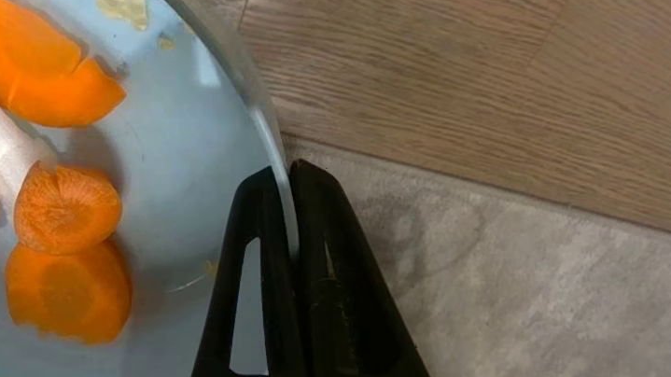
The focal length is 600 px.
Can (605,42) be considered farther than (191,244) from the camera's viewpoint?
Yes

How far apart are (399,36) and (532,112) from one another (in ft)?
0.606

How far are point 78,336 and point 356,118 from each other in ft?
1.825

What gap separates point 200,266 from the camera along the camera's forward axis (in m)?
0.146

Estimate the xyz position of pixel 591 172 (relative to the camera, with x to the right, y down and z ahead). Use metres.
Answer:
(0.300, -0.018, 0.775)

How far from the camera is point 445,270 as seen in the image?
832mm

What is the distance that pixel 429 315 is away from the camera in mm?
879

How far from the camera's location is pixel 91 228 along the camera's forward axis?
0.133 m

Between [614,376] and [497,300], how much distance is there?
291 millimetres

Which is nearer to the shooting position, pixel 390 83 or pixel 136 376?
pixel 136 376

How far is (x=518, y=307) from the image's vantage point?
2.934ft

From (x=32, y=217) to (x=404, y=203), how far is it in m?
0.647

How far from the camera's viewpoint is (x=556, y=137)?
2.422 ft

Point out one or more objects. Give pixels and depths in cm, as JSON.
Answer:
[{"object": "scraps", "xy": [49, 179], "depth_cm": 13.0}]

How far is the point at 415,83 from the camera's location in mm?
668

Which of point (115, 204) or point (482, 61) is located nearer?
point (115, 204)

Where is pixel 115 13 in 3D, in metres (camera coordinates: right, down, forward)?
(-0.046, -0.037, 0.122)

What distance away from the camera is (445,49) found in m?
0.653
